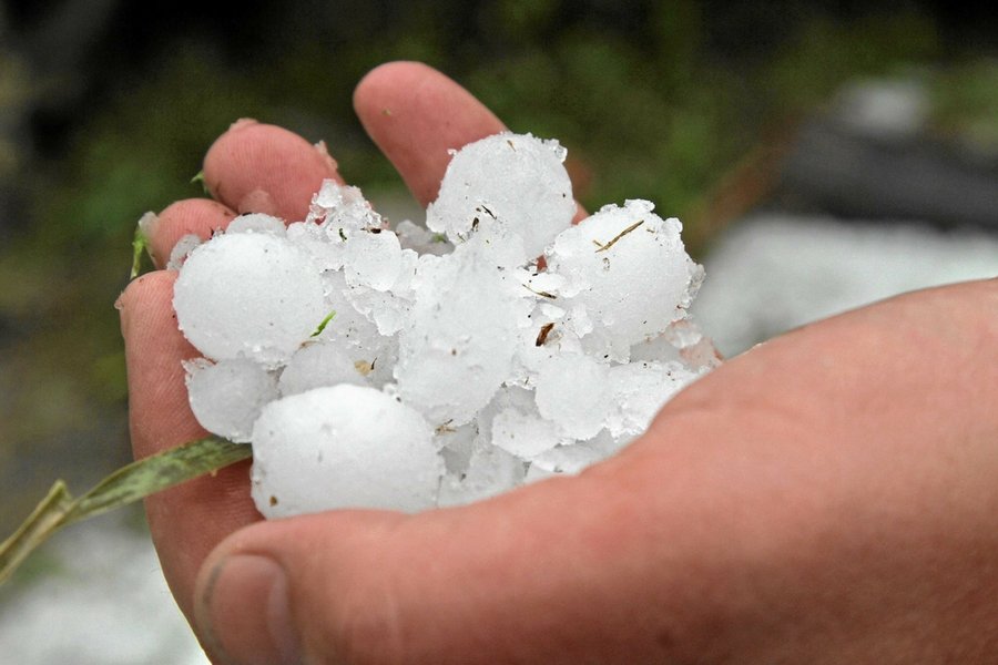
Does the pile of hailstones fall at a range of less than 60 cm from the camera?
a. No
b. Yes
b
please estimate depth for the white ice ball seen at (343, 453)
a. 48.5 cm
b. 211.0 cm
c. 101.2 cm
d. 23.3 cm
d
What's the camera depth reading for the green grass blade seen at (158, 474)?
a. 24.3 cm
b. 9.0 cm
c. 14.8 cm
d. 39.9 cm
a
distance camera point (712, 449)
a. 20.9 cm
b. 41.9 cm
a
